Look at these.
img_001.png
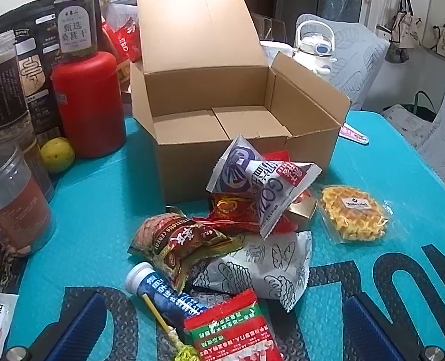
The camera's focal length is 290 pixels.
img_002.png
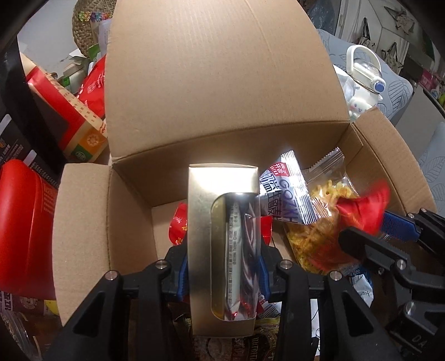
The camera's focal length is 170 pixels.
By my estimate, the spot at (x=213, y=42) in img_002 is 102 mm from the camera.
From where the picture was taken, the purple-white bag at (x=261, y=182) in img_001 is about 219 mm away.
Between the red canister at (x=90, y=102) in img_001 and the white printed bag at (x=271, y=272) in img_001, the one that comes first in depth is the white printed bag.
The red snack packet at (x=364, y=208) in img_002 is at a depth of 82 mm.
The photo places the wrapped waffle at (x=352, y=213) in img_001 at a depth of 308 mm.
